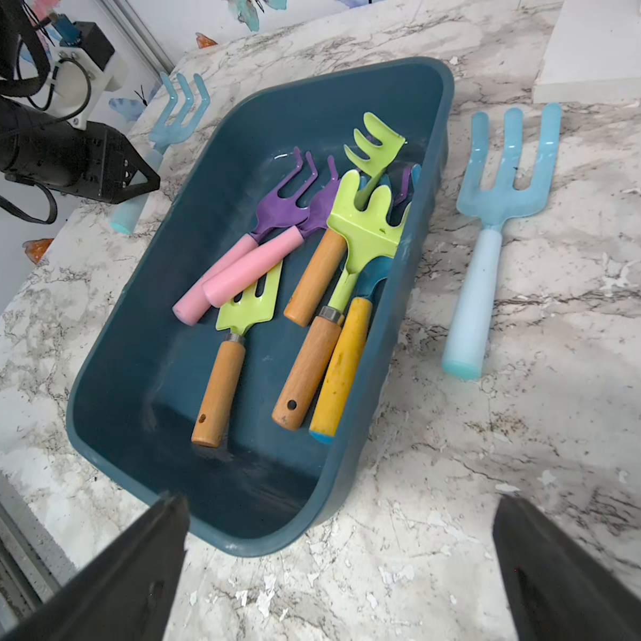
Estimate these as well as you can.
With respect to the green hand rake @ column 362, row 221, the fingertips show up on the left side of the frame.
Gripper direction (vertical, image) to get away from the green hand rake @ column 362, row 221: down.
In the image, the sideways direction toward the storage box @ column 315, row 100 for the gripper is left.
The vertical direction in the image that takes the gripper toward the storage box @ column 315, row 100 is up.
